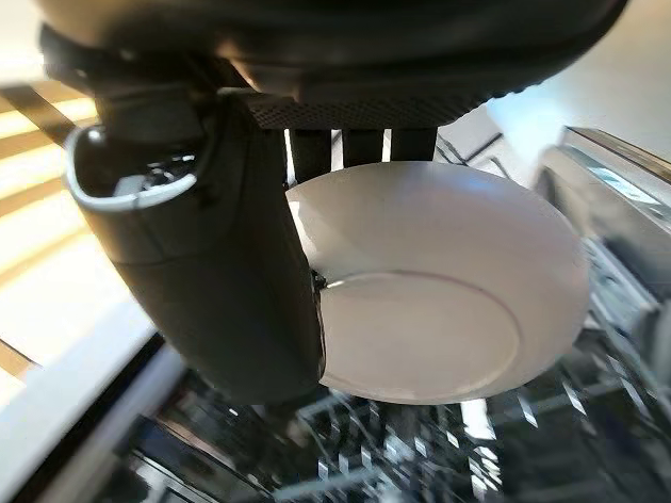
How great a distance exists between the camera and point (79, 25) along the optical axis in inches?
1.61

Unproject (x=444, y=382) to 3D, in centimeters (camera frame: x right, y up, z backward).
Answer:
(5.3, -6.4, -15.7)

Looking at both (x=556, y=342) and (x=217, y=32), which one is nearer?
(x=217, y=32)

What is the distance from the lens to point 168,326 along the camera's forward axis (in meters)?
0.064

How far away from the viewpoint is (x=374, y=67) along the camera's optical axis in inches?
2.12

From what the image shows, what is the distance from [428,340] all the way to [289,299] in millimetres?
84

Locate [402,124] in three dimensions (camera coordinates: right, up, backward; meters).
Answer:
(0.016, 0.030, -0.079)

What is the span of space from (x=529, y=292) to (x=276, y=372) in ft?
0.292

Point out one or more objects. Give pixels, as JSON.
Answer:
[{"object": "white plate", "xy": [439, 284]}]

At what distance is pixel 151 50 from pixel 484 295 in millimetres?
109

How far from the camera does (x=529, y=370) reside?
13.6cm

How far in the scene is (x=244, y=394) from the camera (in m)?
0.081

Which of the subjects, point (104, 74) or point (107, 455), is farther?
point (107, 455)

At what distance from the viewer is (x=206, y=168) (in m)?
0.046

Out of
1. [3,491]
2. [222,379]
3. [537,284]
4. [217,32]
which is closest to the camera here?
[217,32]

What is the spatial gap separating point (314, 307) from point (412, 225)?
0.039m

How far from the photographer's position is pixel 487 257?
10.1 cm

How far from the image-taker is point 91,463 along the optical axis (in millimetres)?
231
